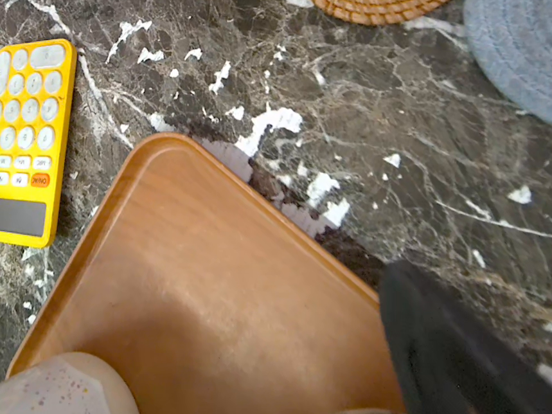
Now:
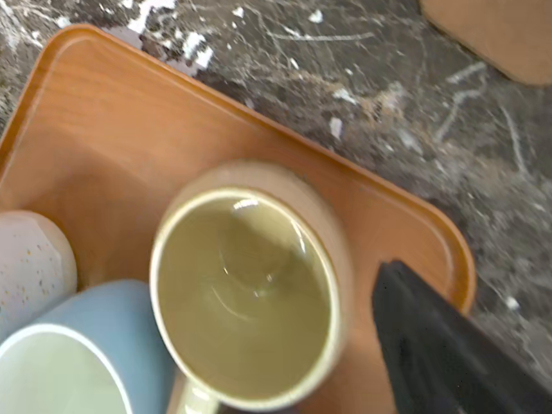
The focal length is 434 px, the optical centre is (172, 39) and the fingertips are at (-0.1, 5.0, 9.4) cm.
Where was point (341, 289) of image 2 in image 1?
out of view
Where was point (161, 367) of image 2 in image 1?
out of view
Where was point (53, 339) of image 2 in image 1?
out of view
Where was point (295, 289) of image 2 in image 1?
out of view
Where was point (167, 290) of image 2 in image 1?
out of view
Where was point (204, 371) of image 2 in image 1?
out of view
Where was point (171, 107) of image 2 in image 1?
[283, 269]
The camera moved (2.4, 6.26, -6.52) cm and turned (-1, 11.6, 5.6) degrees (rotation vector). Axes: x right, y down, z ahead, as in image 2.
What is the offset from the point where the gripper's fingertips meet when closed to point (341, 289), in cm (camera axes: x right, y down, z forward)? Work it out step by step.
Match in image 1: out of view, so can't triangulate
Depth ≈ 18.4 cm
Right of the camera ≈ 7.2 cm
Down from the camera ≈ 10.0 cm
From the fingertips = (right, down, depth) - fingertips = (7.2, 10.0, 18.4) - (-0.1, 5.0, 9.4) = (7.3, 5.0, 9.0) cm
Is that point where the fingertips would close? no
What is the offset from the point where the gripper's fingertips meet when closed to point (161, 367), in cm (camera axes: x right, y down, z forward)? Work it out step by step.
Match in image 1: out of view, so can't triangulate
Depth ≈ 22.3 cm
Right of the camera ≈ -0.6 cm
Down from the camera ≈ 15.8 cm
From the fingertips = (right, down, depth) - fingertips = (-0.6, 15.8, 22.3) - (-0.1, 5.0, 9.4) = (-0.5, 10.8, 12.9) cm
Is that point where the fingertips would close? no
